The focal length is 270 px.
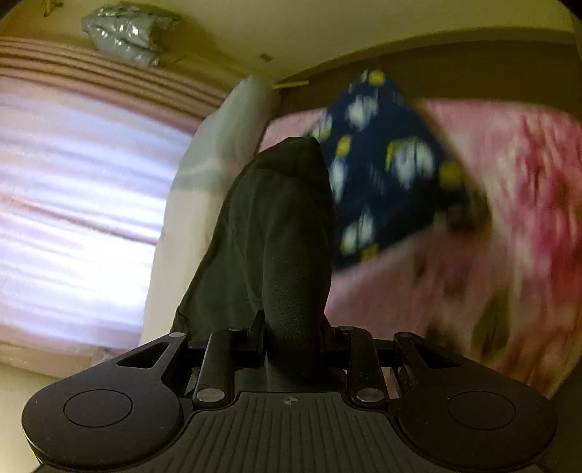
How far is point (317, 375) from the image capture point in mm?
91

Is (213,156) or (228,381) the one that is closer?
(228,381)

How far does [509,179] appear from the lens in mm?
184

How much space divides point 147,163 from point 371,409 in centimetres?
200.5

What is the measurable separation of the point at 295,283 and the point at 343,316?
0.742ft

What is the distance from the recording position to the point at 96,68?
3.994ft

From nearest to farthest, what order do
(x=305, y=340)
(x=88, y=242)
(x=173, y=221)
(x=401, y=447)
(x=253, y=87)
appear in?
(x=401, y=447), (x=305, y=340), (x=253, y=87), (x=173, y=221), (x=88, y=242)

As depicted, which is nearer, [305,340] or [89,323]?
[305,340]

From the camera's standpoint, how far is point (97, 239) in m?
1.56

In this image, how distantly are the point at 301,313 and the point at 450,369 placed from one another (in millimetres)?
57

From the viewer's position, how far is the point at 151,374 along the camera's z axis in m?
0.06

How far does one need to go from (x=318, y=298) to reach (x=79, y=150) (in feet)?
6.70

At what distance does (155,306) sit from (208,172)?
56.0cm

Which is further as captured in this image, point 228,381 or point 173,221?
point 173,221

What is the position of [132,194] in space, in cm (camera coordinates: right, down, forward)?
(-110.3, -39.6, 164.0)

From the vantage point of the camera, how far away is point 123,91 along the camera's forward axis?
1.42 metres

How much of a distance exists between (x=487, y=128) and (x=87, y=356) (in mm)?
2463

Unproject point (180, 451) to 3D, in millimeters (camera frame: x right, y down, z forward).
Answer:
(-21, 39, 38)

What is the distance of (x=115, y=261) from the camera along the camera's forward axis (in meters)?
1.67

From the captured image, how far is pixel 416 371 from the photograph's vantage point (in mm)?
65

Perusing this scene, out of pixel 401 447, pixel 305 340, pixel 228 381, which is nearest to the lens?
pixel 401 447

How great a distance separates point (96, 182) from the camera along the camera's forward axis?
146.8 cm

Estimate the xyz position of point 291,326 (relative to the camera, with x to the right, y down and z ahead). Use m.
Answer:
(0.001, 0.028, 0.097)
